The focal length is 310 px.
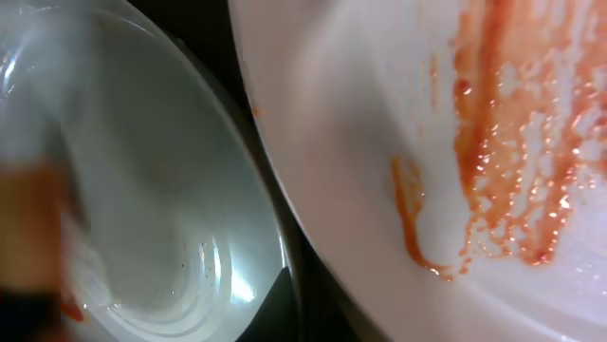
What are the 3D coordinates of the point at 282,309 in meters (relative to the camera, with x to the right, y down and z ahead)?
(-0.004, 0.031, 0.067)

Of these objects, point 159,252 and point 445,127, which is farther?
point 159,252

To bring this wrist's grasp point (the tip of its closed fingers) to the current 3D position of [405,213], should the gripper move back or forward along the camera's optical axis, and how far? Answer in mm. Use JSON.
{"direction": "back", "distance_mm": 18}

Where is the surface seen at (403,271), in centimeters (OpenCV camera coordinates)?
(2.5, 2.5, 7.5)

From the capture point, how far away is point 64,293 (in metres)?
0.15

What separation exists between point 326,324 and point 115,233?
0.12 meters

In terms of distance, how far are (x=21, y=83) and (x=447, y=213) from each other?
0.17 metres

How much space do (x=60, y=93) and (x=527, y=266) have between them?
168 mm

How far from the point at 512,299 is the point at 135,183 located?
0.13 metres

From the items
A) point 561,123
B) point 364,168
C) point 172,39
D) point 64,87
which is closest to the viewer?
point 561,123

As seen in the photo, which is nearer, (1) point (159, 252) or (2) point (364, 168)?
(2) point (364, 168)

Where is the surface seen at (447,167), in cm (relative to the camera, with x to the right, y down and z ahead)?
(3.3, 0.0, 6.8)

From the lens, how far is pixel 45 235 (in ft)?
0.48

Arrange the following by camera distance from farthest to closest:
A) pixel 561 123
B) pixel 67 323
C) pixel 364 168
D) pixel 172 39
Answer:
pixel 67 323 > pixel 172 39 > pixel 364 168 > pixel 561 123

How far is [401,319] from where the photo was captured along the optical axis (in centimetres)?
7.1

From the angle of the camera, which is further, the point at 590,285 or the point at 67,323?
the point at 67,323

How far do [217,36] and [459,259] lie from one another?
9.0 centimetres

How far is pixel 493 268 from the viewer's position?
0.07 metres

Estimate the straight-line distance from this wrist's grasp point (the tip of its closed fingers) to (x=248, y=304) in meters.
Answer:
0.03

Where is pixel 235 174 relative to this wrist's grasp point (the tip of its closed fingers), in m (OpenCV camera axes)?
(-0.022, -0.033, 0.008)

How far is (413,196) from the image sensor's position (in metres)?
0.07

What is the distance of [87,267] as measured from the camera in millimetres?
146

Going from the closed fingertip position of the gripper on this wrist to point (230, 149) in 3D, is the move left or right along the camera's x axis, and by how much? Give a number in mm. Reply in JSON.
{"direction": "left", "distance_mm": 23}

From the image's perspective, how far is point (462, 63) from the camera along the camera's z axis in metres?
0.06

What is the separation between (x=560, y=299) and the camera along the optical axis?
68mm

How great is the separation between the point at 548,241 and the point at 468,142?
0.03m

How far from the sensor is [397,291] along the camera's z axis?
73 millimetres
